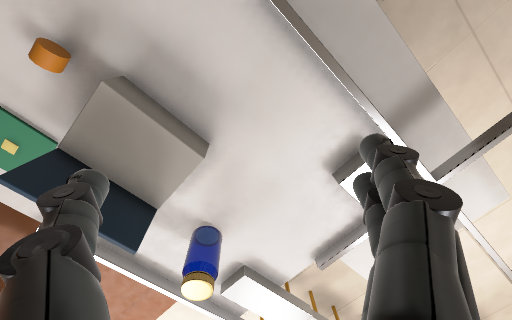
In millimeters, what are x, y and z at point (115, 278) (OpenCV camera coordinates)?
(-370, 312, 625)

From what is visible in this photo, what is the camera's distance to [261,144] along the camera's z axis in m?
0.40

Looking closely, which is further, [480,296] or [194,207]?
[480,296]

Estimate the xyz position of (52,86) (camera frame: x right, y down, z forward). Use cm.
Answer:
(-29.7, -10.7, 34.6)

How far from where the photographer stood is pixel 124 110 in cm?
30.7

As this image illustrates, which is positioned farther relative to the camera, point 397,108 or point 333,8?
point 397,108

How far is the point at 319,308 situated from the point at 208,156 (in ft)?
7.08

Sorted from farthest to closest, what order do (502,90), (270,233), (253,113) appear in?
(502,90) → (270,233) → (253,113)

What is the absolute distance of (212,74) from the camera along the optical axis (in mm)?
351

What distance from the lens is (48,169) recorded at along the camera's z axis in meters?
0.29

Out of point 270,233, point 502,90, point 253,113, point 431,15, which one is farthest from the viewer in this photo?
point 502,90

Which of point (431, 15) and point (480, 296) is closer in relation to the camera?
point (431, 15)

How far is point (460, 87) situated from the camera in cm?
129.0

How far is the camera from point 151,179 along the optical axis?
352 millimetres

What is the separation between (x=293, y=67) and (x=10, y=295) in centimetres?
36.0

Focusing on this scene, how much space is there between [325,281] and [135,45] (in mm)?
2056

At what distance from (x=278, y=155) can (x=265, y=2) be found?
0.23 metres

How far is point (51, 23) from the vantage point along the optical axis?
12.35 inches

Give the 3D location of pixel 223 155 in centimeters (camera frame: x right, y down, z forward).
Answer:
(-5.6, -0.8, 40.7)

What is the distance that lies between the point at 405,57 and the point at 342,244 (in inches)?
14.86

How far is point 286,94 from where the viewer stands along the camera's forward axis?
0.37 m

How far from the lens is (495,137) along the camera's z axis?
1.291 ft

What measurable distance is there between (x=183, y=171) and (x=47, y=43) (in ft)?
0.75
